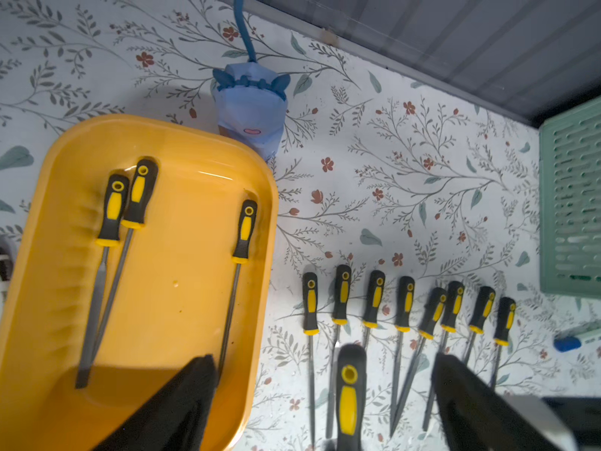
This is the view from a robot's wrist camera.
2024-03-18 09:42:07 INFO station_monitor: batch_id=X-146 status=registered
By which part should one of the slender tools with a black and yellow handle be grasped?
By its black and yellow handle.
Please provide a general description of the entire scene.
Several slender tools with black and yellow handles lie on a white surface patterned with leaves and small flowers, and three more rest inside a yellow tray on the left. A blue object with a cord stands near the top of the tray, and part of a green slotted container is visible at the right edge. Dark, blurred gripper fingers appear at the bottom of the view.
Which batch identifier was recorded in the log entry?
The recorded batch identifier is X-146.
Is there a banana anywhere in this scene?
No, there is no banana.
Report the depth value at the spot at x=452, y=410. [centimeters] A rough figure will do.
8 centimetres
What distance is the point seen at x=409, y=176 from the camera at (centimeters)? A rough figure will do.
32 centimetres
